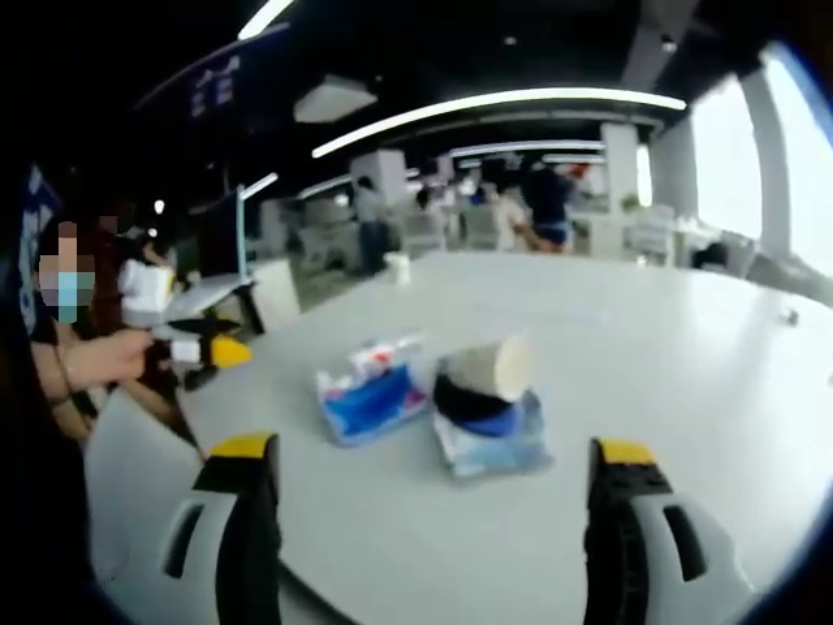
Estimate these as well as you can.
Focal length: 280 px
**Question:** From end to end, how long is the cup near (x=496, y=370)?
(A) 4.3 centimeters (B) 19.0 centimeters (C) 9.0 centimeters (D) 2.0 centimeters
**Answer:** (C) 9.0 centimeters

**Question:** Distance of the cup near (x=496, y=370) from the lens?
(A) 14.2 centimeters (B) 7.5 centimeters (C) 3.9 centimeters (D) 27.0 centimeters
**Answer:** (D) 27.0 centimeters

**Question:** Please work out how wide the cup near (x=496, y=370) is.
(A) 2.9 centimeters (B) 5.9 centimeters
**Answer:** (B) 5.9 centimeters

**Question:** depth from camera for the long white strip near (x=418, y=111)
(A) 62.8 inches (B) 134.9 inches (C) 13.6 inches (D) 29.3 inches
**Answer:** (B) 134.9 inches

